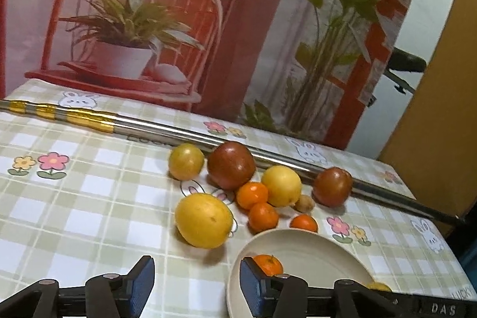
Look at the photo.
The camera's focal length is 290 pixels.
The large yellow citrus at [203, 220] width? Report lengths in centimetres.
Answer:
5.7 centimetres
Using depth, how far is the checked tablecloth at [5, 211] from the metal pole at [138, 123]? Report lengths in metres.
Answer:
0.219 metres
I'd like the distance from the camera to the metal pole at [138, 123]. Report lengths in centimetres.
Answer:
39.8 centimetres
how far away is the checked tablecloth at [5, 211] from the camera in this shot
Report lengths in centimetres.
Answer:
25.2 centimetres
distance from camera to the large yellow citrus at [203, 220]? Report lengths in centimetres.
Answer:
26.1 centimetres
